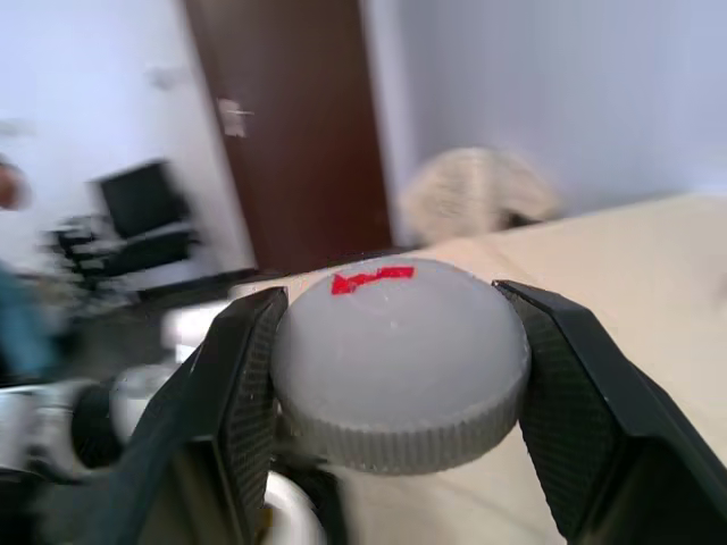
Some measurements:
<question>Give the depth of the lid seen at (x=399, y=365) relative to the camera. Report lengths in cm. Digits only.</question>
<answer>7.4</answer>
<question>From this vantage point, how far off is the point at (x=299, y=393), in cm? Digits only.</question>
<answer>7.7</answer>
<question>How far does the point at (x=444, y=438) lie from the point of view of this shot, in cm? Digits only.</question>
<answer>6.9</answer>
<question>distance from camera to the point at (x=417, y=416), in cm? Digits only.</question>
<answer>6.9</answer>
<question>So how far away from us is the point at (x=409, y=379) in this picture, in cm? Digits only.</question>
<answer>7.2</answer>
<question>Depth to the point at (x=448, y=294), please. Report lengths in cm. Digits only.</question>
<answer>8.7</answer>
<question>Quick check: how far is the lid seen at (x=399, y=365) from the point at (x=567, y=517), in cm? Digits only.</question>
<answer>3.5</answer>
